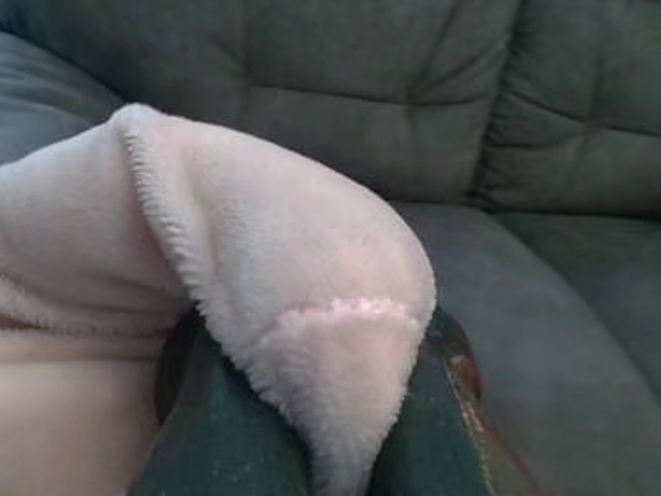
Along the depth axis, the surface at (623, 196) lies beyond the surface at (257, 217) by 102 cm.
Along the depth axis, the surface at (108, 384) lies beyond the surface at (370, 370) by 4 cm.
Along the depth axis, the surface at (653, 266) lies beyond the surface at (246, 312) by 90 cm.
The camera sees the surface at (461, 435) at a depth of 6 cm.
